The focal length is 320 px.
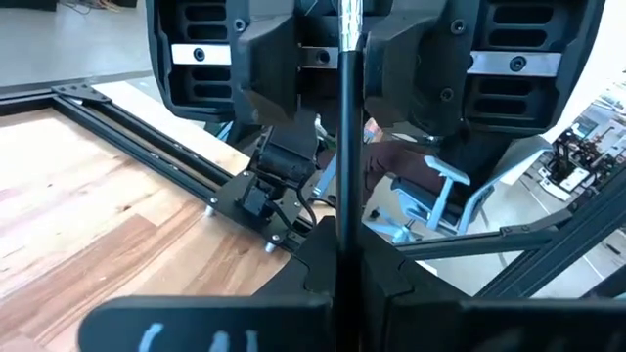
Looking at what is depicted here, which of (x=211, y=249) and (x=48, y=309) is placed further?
(x=211, y=249)

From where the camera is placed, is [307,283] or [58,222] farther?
[58,222]

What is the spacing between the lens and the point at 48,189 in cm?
38.2

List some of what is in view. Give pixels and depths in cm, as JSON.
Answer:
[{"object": "thin makeup brush", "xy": [341, 147], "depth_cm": 8.1}]

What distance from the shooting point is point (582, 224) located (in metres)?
0.354

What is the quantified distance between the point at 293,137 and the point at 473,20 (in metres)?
0.322

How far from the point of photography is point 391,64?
0.076 m

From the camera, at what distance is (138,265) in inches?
14.03

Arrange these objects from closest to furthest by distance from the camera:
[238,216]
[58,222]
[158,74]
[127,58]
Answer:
1. [158,74]
2. [58,222]
3. [238,216]
4. [127,58]

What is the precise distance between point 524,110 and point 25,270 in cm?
42.1

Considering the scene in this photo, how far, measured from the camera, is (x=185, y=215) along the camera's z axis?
0.447 m

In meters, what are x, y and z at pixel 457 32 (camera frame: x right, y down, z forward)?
(0.053, -0.054, 0.116)

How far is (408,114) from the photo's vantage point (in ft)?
0.326

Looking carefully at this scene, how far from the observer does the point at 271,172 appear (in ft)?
1.444

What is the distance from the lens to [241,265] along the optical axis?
1.388 feet

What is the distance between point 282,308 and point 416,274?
0.042 metres

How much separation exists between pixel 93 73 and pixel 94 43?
598 mm

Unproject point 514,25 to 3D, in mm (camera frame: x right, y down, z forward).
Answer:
(81, -63, 128)
